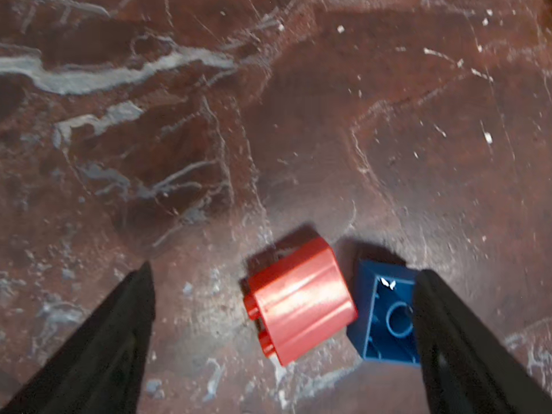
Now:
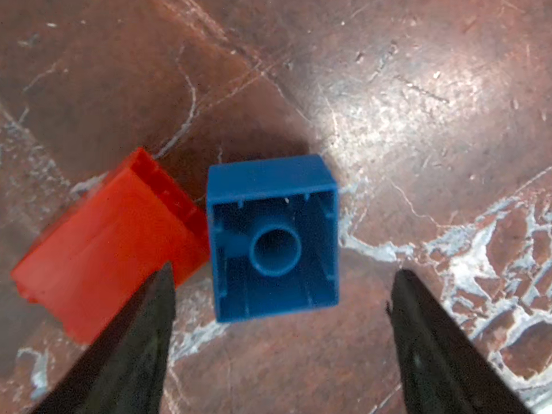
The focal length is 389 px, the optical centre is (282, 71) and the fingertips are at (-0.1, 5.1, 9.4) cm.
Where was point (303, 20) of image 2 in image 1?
[419, 187]
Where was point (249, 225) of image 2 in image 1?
[383, 301]
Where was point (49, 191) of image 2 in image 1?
[263, 249]
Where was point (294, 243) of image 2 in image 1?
[409, 318]
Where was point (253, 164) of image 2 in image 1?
[384, 264]
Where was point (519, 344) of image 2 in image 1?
out of view
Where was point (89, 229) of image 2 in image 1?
[300, 277]
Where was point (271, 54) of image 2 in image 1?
[399, 201]
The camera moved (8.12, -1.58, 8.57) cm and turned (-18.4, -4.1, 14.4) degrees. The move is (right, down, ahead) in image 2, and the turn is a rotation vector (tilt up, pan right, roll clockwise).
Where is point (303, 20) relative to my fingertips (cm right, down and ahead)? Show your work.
In image 1: (419, 187)
Lens distortion: small
Corrected for the turn = (419, 187) rotated by (18.4, 4.1, -14.4) degrees = (456, 21)
Disparity in x = 456 - 303 = 153 px
Pixels from centre = 456 - 282 = 174 px
Depth = (focal length * move right - pixels from centre * move ahead) / disparity = (389 * 8.12 - 174 * 8.57) / 153 = (3158.68 - 1491.18) / 153 = 1667.5 / 153 = 10.9 cm
Right of the camera = (x - centre x) * depth / focal length = (303 - 282) * 10.9 / 389 = 0.6 cm
Down from the camera = (y - centre y) * depth / focal length = (20 - 71) * 10.9 / 389 = -1.4 cm
Offset = (right, down, depth) - fingertips = (0.6, -1.4, 10.9) - (-0.1, 5.1, 9.4) = (0.7, -6.5, 1.5) cm
If I closed now, would that point be between the fingertips? no
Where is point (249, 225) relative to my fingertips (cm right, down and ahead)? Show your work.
In image 1: (383, 301)
Lens distortion: small
Corrected for the turn = (383, 301) rotated by (18.4, 4.1, -14.4) degrees = (435, 128)
Disparity in x = 435 - 249 = 186 px
Pixels from centre = 435 - 282 = 153 px
Depth = (focal length * move right - pixels from centre * move ahead) / disparity = (389 * 8.12 - 153 * 8.57) / 186 = (3158.68 - 1311.21) / 186 = 1847.47 / 186 = 9.9 cm
Right of the camera ≈ -0.8 cm
Down from the camera ≈ 3.7 cm
Offset = (right, down, depth) - fingertips = (-0.8, 3.7, 9.9) - (-0.1, 5.1, 9.4) = (-0.7, -1.4, 0.5) cm
If I closed now, would that point be between the fingertips? maybe
